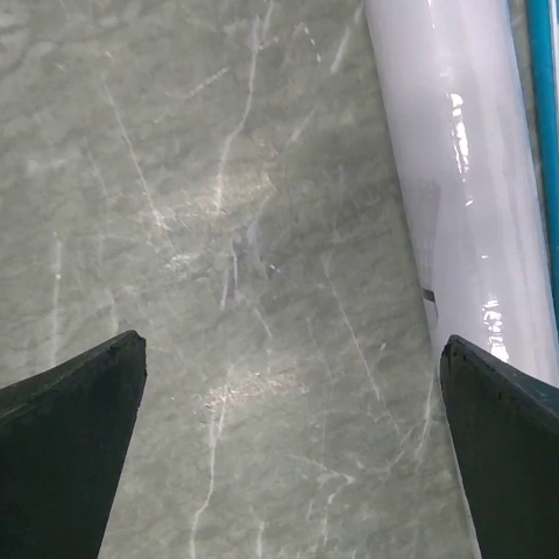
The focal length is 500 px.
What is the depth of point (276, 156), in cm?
28.8
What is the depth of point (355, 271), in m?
0.302
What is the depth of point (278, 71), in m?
0.279
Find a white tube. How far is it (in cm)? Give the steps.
Pixel: (443, 41)
Endpoints: (404, 203), (534, 182)
Apparent size = √((534 - 404)² + (203 - 182)²) = 132 px
Physical size ≈ 6.4 cm
Distance = focal length · physical size / apparent size = 500 · 6.4 / 132 = 24.2 cm
